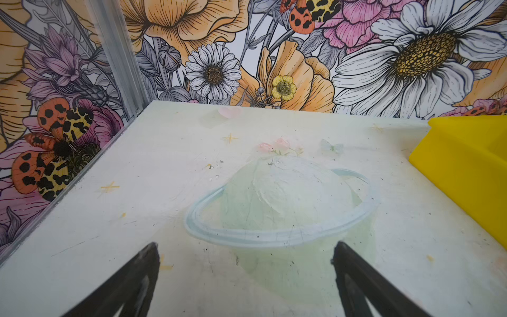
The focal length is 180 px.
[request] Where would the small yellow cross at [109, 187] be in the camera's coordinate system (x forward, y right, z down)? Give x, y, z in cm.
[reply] 25.0, -19.3, 4.5
